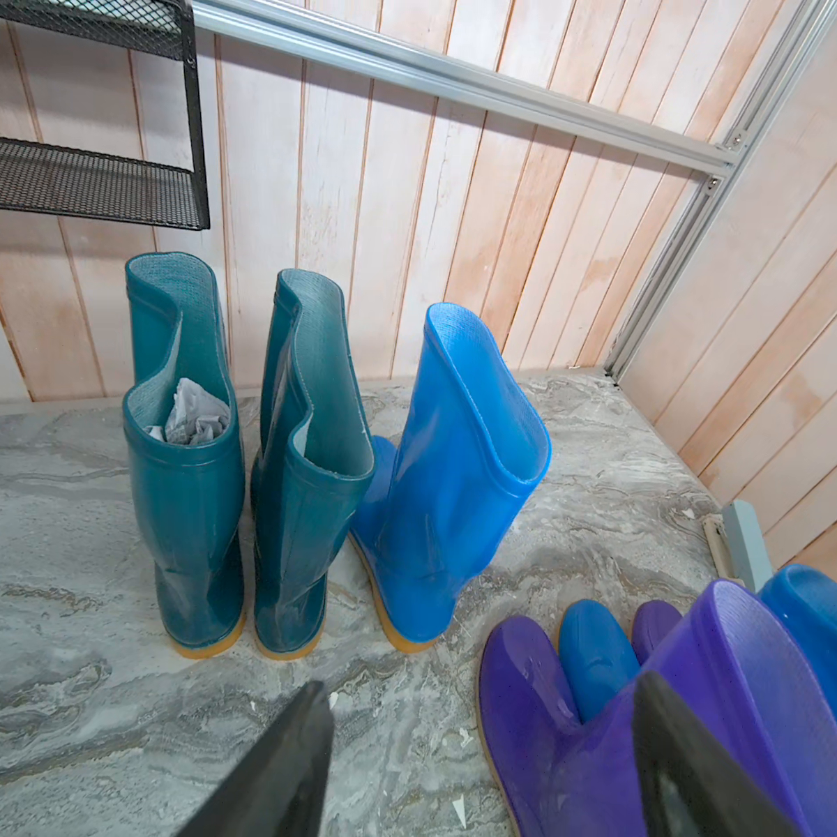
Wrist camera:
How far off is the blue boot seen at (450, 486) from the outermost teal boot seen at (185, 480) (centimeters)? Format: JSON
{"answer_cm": 15.1}
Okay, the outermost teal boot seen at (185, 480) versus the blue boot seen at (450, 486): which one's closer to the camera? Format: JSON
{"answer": "outermost teal boot"}
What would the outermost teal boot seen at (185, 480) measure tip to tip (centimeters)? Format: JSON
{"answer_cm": 28.7}
